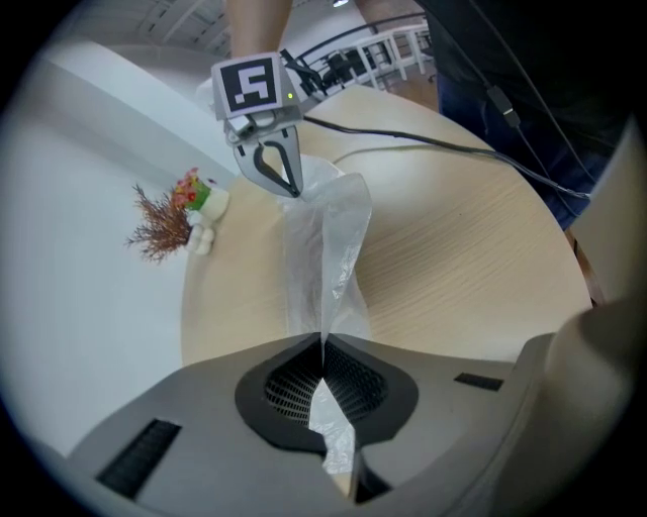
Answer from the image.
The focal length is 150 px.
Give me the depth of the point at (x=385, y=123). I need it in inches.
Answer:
~8.4 inches
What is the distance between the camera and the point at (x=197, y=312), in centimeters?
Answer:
~41.2 centimeters
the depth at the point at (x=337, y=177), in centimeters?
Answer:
~22.9 centimeters
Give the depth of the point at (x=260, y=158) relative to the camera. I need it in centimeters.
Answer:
~19.3 centimeters
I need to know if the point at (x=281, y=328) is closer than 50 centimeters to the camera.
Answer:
Yes
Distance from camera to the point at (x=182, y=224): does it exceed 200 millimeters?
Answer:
Yes
